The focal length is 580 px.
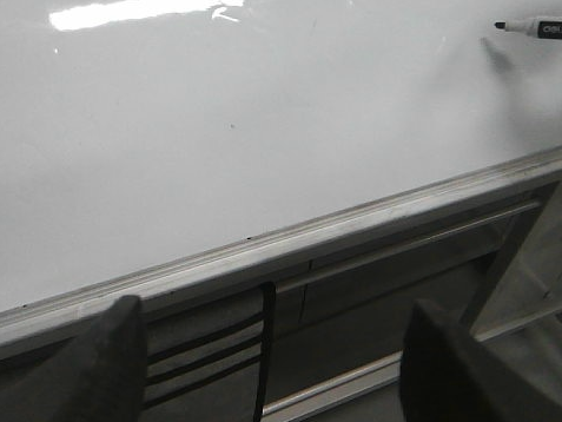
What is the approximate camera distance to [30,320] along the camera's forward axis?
335 mm

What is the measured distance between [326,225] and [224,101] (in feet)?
0.368

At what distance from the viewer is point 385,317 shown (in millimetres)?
1286

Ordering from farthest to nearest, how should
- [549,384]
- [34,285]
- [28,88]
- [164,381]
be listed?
[549,384]
[164,381]
[34,285]
[28,88]

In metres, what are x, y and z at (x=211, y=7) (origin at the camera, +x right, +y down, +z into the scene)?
(-0.040, -0.117, 0.328)

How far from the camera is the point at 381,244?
0.523 meters

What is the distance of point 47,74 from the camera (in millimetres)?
306

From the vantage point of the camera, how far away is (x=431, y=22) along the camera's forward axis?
0.387 metres

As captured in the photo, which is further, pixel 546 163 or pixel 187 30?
pixel 546 163

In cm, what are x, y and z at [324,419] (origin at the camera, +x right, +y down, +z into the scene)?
(8.4, 40.0, 115.9)

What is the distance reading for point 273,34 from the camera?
347mm

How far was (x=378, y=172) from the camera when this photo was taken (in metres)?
0.403

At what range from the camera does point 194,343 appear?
49.0 cm

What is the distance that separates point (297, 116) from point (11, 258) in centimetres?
18.6

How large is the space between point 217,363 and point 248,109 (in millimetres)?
271

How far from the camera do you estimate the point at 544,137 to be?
452 mm

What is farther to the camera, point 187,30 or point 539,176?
point 539,176

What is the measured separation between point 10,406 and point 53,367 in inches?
0.41

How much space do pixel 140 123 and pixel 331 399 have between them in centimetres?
52.9

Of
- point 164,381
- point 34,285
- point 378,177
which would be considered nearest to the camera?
point 34,285

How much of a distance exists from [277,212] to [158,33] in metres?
0.135

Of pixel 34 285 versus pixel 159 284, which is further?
pixel 159 284

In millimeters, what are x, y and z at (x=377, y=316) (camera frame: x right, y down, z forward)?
(210, 229, 1286)
